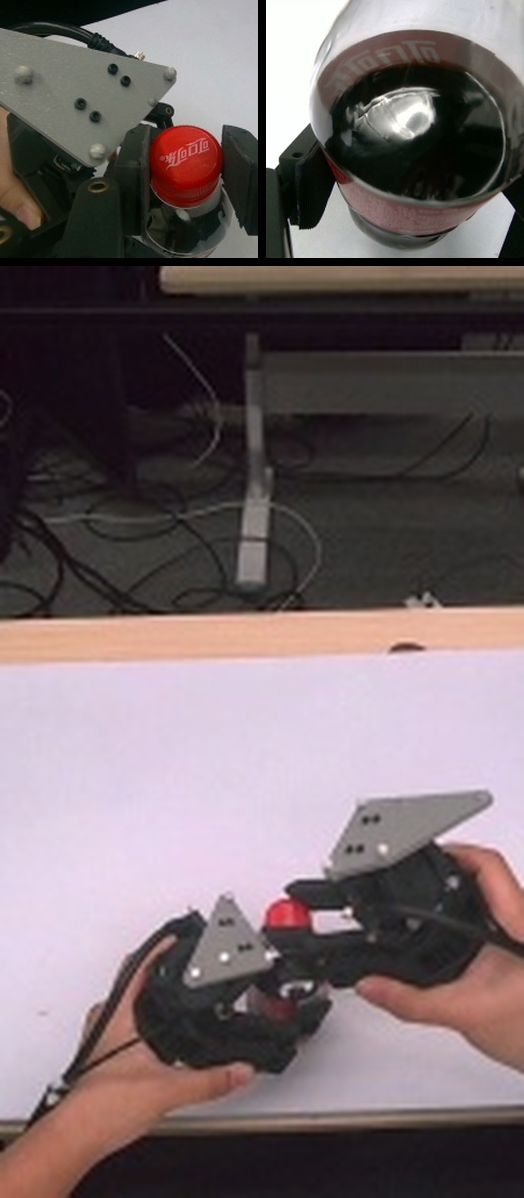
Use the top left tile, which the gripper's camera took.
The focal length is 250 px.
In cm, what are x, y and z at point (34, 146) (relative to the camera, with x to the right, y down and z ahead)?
(-5.3, 1.0, 15.1)

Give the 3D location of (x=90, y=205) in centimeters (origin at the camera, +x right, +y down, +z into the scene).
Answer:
(-0.9, 1.9, 6.4)

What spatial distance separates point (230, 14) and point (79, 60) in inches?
17.13

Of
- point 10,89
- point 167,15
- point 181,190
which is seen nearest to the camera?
point 181,190

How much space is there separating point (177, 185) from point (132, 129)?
0.042 metres

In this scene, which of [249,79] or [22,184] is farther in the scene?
[249,79]

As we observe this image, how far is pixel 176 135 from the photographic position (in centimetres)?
10.0

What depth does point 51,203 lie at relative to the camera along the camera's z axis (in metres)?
0.151

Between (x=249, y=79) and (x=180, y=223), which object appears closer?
(x=180, y=223)

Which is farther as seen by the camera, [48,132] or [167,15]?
[167,15]

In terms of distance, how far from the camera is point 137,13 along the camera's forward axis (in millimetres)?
481

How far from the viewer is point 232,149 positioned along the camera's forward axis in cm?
8.5

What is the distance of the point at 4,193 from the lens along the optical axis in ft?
0.529

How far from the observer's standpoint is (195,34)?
0.428 m

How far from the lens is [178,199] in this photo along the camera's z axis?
0.091m

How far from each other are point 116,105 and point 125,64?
0.020 metres

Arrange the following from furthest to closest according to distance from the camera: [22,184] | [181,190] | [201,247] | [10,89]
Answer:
[22,184]
[201,247]
[10,89]
[181,190]

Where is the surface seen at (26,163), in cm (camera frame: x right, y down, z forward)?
(-5.7, 1.9, 15.2)

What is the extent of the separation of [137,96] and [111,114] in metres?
0.016

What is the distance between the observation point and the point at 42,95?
11.2 centimetres

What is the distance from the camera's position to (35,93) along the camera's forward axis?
11.1 centimetres

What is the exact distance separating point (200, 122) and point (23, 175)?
0.770 feet

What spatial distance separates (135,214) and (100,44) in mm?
104
